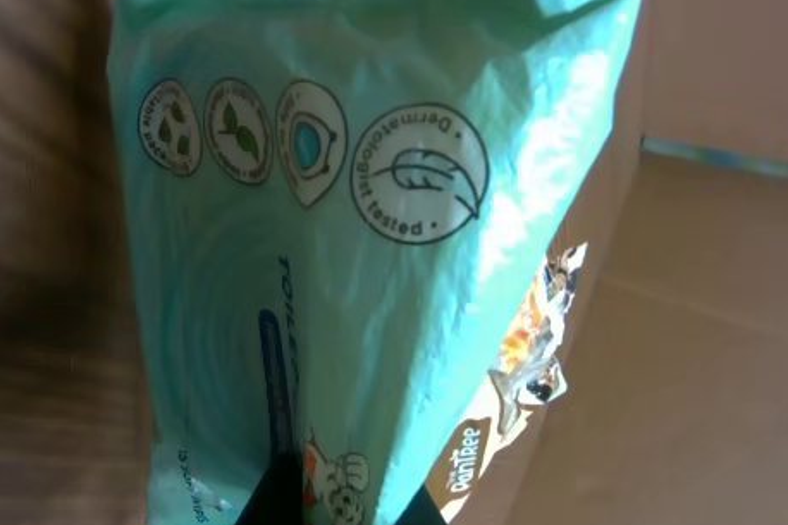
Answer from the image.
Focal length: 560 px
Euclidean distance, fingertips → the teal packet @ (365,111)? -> 6.3 cm
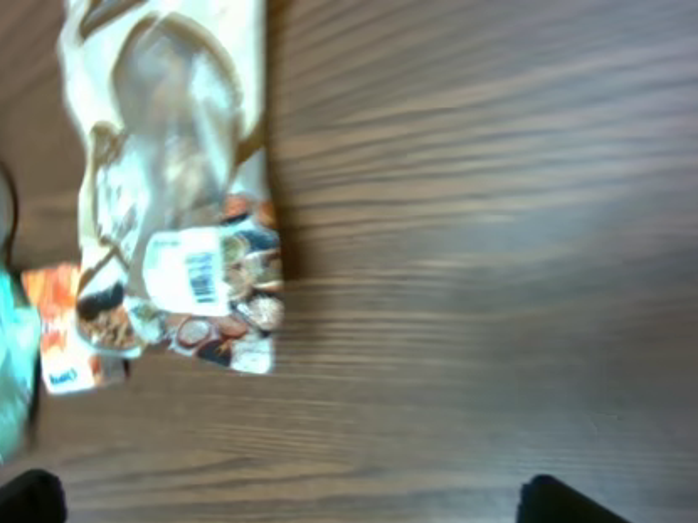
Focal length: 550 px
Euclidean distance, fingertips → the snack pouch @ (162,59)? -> 20.2 cm
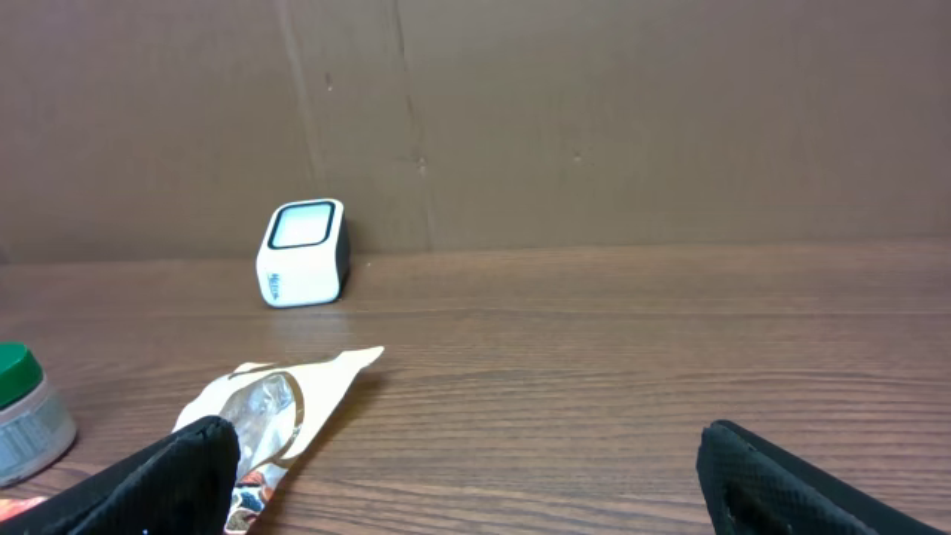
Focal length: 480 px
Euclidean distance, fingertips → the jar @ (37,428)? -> 40.3 cm
